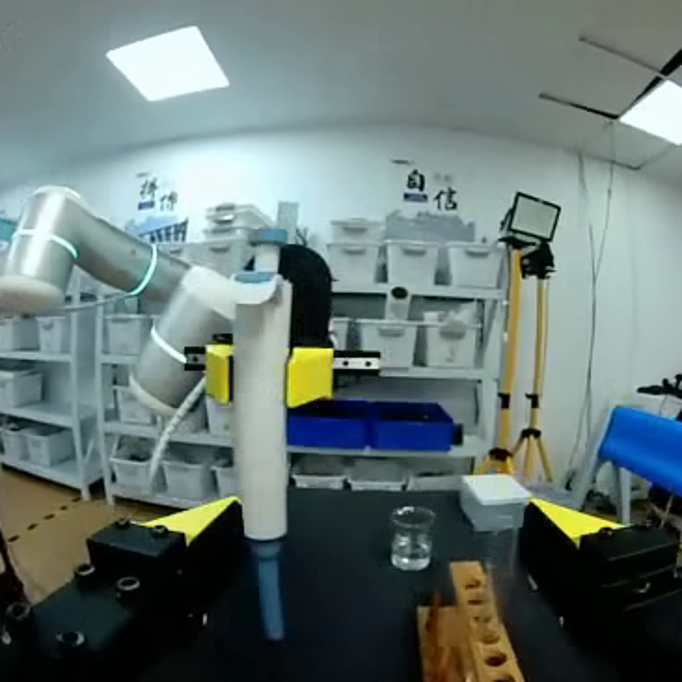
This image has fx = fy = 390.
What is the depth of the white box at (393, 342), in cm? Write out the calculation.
True size ≈ 26.2 cm
Endpoints: (360, 342), (414, 342)
Size in the image = 414 − 360 = 54 px
Depth = focal length × true size ÷ size in the image = 390 × 26.2 ÷ 54 = 189.2 cm
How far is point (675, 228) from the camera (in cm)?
253.6
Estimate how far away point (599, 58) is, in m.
1.36
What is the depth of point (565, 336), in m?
2.54
